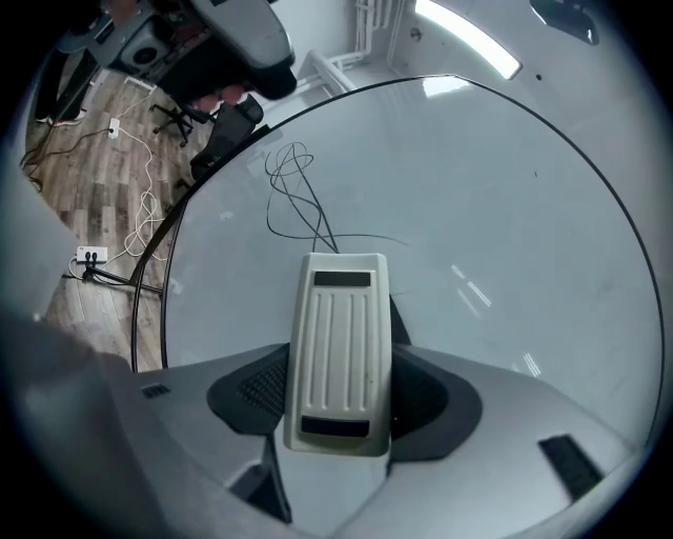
Q1. How far is pixel (206, 330) from me, looking through this camera?
A1. 6.3 inches

Q2. Work out how far the white ribbed eraser at (342, 350) is from the camera's viewpoint.
A2. 3.1 inches

Q3. I'd like the distance from the camera to pixel (465, 197).
A3. 4.7 inches

Q4. How far away from the viewer does pixel (301, 230) sit?
A4. 6.2 inches

Q5. What distance separates pixel (370, 128) from the camera?
A5. 7.5 inches

Q6. Could you tell me how far apart the white ribbed eraser at (342, 350) and pixel (206, 330) really are?
A6. 7.5 inches

